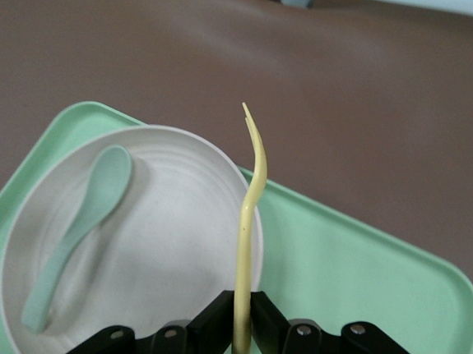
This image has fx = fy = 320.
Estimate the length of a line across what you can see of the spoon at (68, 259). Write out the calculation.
Physical size ≈ 14.4 cm
Endpoints: (33, 331), (124, 147)
Size in pixels = √((124 − 33)² + (331 − 147)²) = 205 px
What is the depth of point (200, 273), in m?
0.239
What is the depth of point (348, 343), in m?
0.101
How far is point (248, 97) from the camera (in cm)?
28.6
